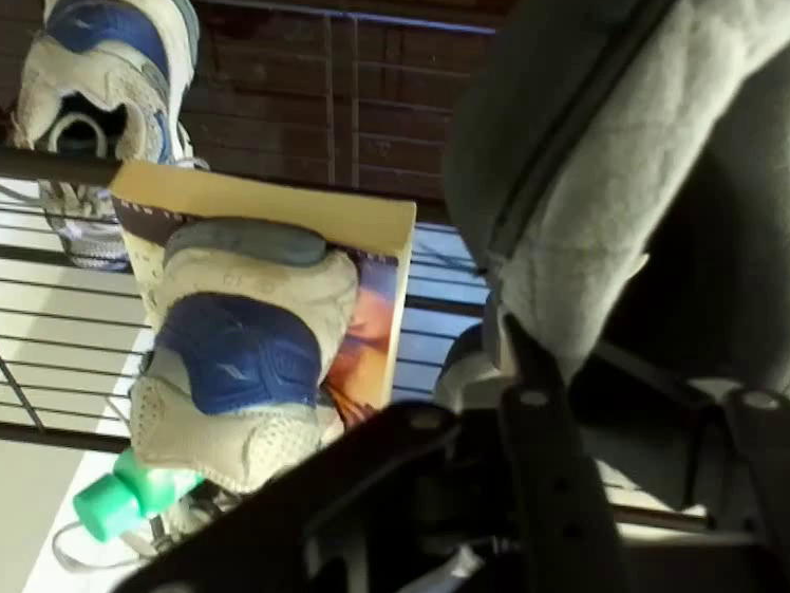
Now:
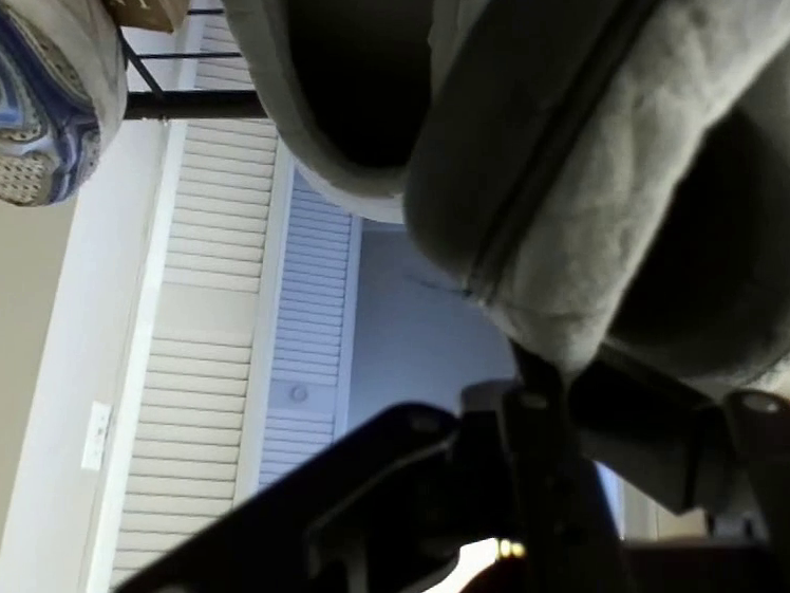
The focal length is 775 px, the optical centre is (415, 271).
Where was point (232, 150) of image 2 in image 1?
hidden
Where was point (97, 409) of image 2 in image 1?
out of view
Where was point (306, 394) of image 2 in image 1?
out of view
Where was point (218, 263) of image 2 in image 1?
hidden
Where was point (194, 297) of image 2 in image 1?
hidden
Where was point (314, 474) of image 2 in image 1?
on the gripper
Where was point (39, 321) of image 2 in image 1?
[15, 585]
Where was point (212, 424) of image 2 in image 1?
out of view
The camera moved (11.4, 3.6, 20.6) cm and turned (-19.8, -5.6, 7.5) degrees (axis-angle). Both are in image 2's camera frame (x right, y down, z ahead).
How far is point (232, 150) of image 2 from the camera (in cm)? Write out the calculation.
Match in image 1: hidden, so can't triangulate
Depth ≈ 177.8 cm
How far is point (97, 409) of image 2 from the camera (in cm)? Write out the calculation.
Match in image 1: out of view, so can't triangulate
Depth ≈ 137.8 cm
